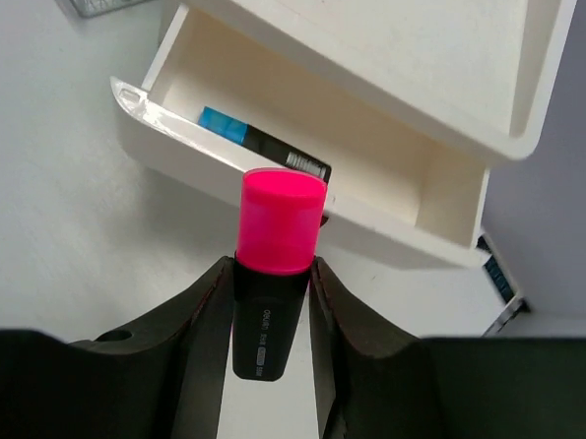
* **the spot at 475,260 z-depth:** 27.4 cm
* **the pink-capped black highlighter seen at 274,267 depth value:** 13.2 cm
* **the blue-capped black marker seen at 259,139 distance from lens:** 27.9 cm
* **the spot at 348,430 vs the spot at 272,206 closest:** the spot at 348,430
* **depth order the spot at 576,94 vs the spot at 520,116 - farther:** the spot at 576,94
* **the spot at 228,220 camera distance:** 44.0 cm
